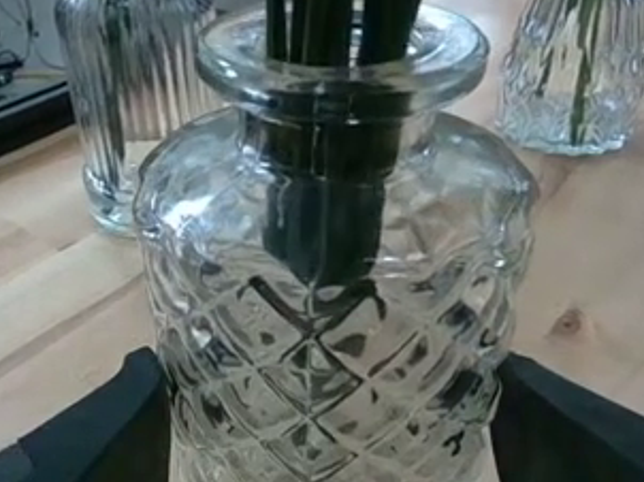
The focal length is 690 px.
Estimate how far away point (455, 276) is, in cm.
8.7
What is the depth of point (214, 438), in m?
0.103
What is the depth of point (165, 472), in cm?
9.6
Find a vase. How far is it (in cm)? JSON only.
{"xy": [333, 201], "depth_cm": 8.3}
